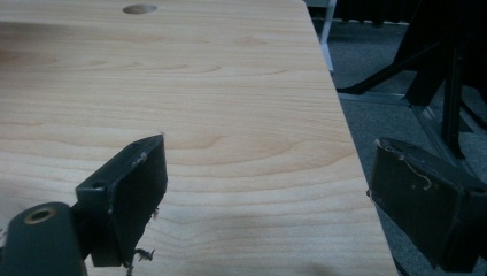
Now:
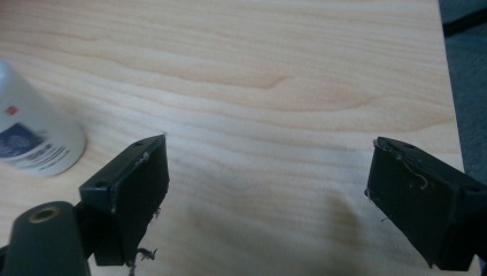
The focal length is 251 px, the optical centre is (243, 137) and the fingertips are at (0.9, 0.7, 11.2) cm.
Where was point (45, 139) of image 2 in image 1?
out of view
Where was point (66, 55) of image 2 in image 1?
[7, 141]
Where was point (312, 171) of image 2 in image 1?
[252, 212]
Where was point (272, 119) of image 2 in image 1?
[213, 172]
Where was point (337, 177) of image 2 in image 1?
[274, 213]
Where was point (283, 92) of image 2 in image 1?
[220, 149]
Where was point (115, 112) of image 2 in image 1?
[60, 188]
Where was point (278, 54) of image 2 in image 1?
[213, 119]
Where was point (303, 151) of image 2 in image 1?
[242, 195]
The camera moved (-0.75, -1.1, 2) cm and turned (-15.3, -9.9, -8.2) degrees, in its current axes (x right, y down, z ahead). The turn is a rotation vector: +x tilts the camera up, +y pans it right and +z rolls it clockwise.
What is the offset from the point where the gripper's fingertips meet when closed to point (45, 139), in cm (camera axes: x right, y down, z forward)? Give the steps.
Match in image 1: out of view, so can't triangulate
Depth ≈ 10.9 cm
Right of the camera = (x - centre x) × depth / focal length = (45 - 243) × 10.9 / 251 = -8.6 cm
Down from the camera = (y - centre y) × depth / focal length = (139 - 137) × 10.9 / 251 = 0.1 cm
From the fingertips = (right, down, depth) - fingertips = (-8.6, 0.1, 10.9) - (0.9, 0.7, 11.2) = (-9.5, -0.6, -0.3) cm
Between the fingers? no
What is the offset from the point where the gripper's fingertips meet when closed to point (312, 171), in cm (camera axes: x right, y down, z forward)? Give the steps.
Match in image 1: (252, 212)
Lens distortion: small
Corrected for the turn = (252, 212) rotated by (15.3, 9.9, 8.2) degrees = (289, 147)
Parallax in y = 147 - 171 = -24 px
Pixels from centre = 147 - 137 = 10 px
Depth = (focal length × move down - pixels from centre × move ahead) / parallax = (251 × (-1.1) - 10 × 2) / (-24) = (-276.1 - 20) / (-24) = -296.1 / (-24) = 12.3 cm
Right of the camera = (x - centre x) × depth / focal length = (312 - 243) × 12.3 / 251 = 3.4 cm
Down from the camera = (y - centre y) × depth / focal length = (171 - 137) × 12.3 / 251 = 1.7 cm
From the fingertips = (right, down, depth) - fingertips = (3.4, 1.7, 12.3) - (0.9, 0.7, 11.2) = (2.5, 1.0, 1.1) cm
Between the fingers? maybe
